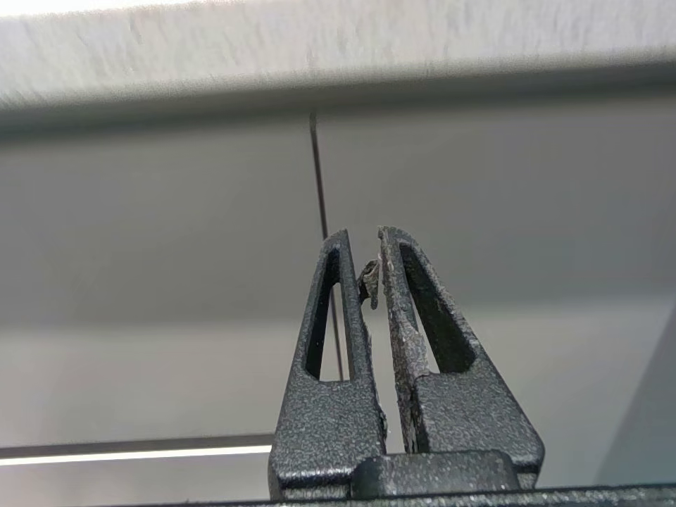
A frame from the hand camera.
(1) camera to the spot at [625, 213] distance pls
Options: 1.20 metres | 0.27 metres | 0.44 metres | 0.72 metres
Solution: 0.27 metres
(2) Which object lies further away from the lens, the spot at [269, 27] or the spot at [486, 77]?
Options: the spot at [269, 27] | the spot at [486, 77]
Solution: the spot at [486, 77]
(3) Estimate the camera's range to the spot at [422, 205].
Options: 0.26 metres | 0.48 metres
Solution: 0.26 metres
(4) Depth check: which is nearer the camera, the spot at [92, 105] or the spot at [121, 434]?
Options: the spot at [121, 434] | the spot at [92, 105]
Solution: the spot at [92, 105]
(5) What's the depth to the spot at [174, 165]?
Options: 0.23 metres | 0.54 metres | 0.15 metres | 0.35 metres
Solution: 0.23 metres
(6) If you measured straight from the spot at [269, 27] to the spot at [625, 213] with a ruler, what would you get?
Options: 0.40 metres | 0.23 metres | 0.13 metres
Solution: 0.23 metres
